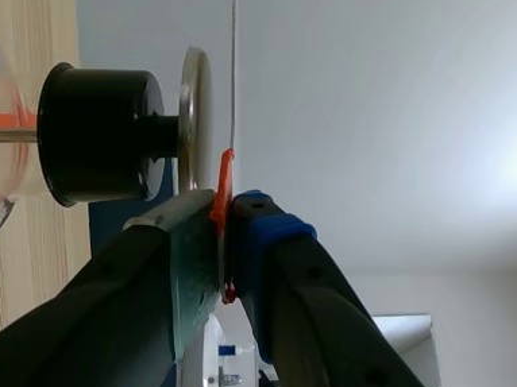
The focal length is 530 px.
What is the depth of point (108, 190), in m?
0.140
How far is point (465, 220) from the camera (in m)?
2.272
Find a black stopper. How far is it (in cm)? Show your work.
Location: (108, 136)
Opposite edges: (38, 134), (177, 134)
Apparent span = 177 - 38 = 139 px
Actual span: about 3.5 cm
Depth = focal length * actual span / apparent span = 530 * 3.5 / 139 = 13.3 cm
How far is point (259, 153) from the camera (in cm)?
171.8
